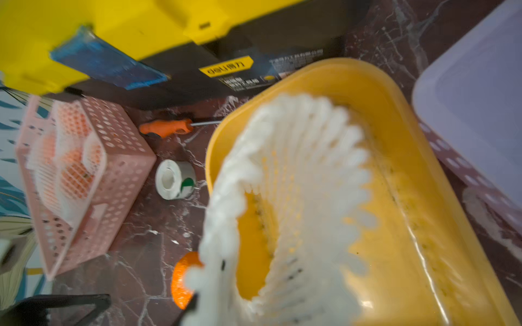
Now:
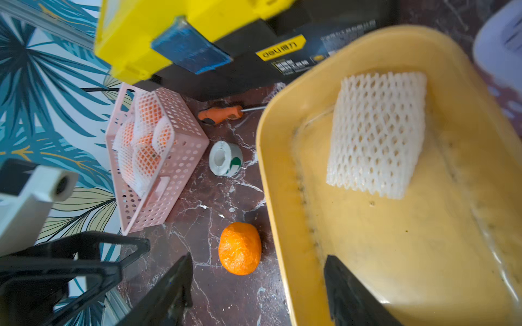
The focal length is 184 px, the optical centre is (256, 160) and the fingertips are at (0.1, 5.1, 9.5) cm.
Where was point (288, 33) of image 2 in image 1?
[232, 54]
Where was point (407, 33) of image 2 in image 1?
[350, 67]
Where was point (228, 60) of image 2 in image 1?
[164, 78]
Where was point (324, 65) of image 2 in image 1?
[273, 90]
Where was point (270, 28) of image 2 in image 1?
[209, 51]
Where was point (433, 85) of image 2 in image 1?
[375, 117]
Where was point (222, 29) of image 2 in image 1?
[147, 48]
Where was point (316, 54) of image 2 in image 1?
[267, 74]
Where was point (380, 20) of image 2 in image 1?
[327, 48]
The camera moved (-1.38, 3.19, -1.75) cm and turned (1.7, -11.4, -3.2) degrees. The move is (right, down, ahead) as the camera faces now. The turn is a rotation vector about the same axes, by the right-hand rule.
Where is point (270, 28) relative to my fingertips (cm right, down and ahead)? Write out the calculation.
In image 1: (209, 51)
Lens distortion: small, but non-square pixels can throw off triangulation
Depth ≈ 14.3 cm
Right of the camera ≈ 1.1 cm
Down from the camera ≈ -9.6 cm
From the fingertips = (right, down, depth) - fingertips = (1.1, -9.6, 14.3) - (0.1, 5.1, 9.5) = (1.0, -14.7, 4.8) cm
Between the fingers? no
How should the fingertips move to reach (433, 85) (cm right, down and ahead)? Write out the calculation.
In image 1: (375, 117)
Lens distortion: small
Corrected for the turn = (375, 117) rotated by (-1.7, 11.4, 3.2) degrees = (437, 125)
Shift in y = 125 - 85 = 40 px
Pixels from centre = 125 - 160 = -35 px
Depth = (focal length · move down - pixels from centre · move ahead) / shift = (184 · 3.19 - (-35) · (-1.75)) / 40 = (586.96 - 61.25) / 40 = 525.71 / 40 = 13.1 cm
Right of the camera ≈ 12.7 cm
Down from the camera ≈ -5.0 cm
From the fingertips = (right, down, depth) - fingertips = (12.7, -5.0, 13.1) - (0.1, 5.1, 9.5) = (12.6, -10.1, 3.6) cm
Between the fingers? no
